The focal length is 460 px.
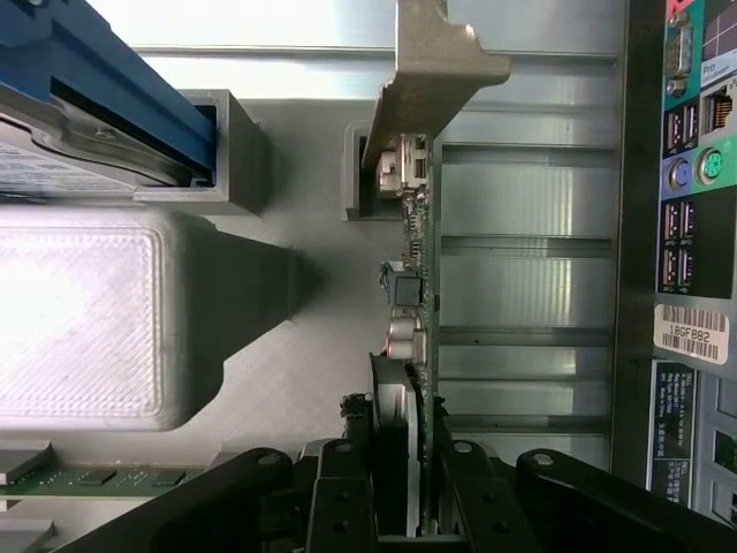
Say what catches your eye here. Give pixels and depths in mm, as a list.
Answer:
- white barcode label [691,334]: 163 mm

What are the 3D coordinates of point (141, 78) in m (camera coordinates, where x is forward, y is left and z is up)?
(0.108, 0.055, 0.049)

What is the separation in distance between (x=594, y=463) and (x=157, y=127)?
216 mm

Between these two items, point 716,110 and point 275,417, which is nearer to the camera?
point 716,110

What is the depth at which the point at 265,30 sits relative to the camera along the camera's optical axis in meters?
0.197

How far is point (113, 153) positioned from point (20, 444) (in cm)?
15.6

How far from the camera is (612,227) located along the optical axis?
194 mm

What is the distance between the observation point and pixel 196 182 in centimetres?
16.1

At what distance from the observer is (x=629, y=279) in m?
0.184

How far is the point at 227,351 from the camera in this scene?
0.253 ft

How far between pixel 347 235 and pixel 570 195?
0.099m

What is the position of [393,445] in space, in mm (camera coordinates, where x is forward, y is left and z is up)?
(120, -7, -43)

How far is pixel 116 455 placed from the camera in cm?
19.8

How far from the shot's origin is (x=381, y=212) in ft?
0.620

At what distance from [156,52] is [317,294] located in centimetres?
12.9

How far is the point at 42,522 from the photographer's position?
19.9cm

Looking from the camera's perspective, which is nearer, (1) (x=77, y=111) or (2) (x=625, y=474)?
(1) (x=77, y=111)

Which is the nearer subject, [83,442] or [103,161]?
[103,161]
